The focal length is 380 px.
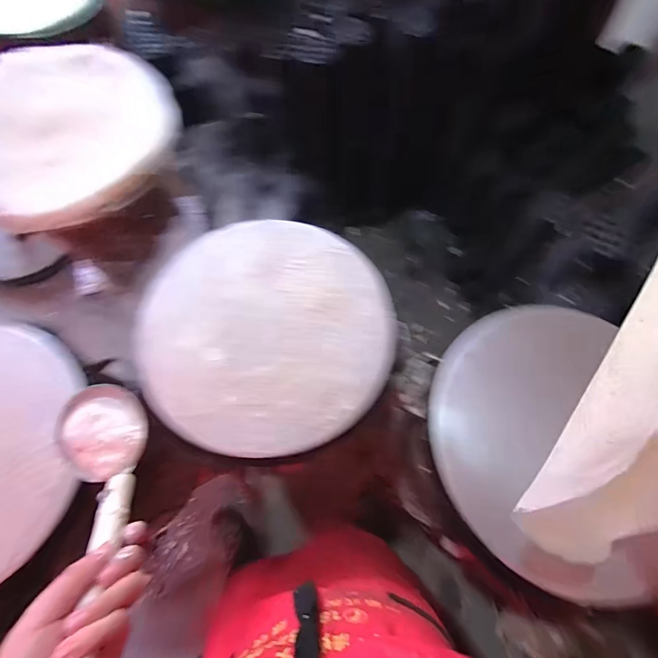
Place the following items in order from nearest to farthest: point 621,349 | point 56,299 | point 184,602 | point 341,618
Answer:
point 621,349 → point 341,618 → point 184,602 → point 56,299

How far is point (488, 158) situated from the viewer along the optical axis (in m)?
1.353

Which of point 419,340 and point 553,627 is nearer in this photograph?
point 553,627

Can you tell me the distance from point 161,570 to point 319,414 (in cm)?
101.7

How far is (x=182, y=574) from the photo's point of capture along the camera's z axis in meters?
1.153

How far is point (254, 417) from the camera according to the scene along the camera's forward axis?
1.815 ft

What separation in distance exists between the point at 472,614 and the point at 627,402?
1.268m

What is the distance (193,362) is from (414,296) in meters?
1.116

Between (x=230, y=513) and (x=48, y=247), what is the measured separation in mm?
1195

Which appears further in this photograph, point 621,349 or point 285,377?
point 285,377

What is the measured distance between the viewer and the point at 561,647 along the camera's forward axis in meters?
0.692

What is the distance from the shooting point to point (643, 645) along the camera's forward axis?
1.851ft

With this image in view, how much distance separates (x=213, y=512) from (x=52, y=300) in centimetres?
106.3

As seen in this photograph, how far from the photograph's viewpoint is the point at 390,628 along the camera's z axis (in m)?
0.386

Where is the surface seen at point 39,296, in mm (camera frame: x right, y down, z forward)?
(-1135, -126, 1488)

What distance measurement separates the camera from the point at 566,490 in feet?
0.842

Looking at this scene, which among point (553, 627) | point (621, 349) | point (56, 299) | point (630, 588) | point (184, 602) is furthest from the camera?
point (56, 299)

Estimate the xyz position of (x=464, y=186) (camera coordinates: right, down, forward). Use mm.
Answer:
(532, -559, 1485)

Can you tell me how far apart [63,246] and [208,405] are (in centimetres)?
134.5

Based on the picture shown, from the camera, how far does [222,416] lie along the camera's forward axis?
553 mm

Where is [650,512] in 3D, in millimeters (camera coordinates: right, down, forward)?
(300, 171, 354)

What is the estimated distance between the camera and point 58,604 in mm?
256

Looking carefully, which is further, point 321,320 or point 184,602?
point 184,602
